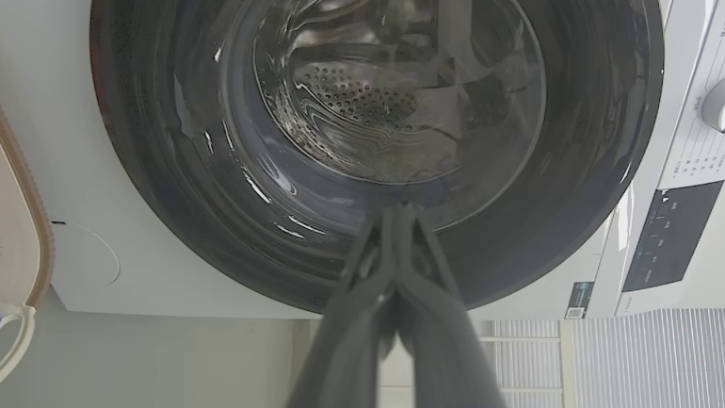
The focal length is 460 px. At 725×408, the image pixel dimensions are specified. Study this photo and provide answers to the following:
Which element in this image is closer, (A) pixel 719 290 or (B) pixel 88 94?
(B) pixel 88 94

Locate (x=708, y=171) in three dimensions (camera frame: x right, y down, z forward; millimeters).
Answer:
(378, -34, 461)

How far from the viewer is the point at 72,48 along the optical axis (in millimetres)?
446

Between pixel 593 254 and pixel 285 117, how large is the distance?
1.267 feet

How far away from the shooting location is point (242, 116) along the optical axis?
1.591ft

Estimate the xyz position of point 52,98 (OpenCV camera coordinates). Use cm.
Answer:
(-30.5, -10.4, 48.0)

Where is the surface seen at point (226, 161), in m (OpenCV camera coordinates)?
(-0.135, -0.042, 0.476)

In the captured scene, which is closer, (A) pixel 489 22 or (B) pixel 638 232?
(A) pixel 489 22

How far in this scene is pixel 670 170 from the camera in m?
0.46

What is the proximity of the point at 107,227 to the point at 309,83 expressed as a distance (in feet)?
0.98

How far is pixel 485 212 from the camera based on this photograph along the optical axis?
48.2 centimetres

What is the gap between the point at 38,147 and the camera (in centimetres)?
51.7

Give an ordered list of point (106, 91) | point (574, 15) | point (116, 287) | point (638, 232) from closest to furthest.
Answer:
1. point (574, 15)
2. point (106, 91)
3. point (638, 232)
4. point (116, 287)

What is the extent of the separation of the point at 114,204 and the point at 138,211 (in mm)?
27

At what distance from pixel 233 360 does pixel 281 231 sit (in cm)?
92.2

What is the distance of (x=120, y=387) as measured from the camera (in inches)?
33.24

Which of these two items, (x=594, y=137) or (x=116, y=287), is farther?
(x=116, y=287)

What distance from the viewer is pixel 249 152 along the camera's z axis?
1.613ft

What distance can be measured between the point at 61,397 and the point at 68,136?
0.43m

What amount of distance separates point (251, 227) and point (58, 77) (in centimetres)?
23.1

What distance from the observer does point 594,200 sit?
0.42m

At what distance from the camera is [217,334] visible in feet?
3.95

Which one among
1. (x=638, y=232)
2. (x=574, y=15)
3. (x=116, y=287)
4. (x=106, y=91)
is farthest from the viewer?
(x=116, y=287)
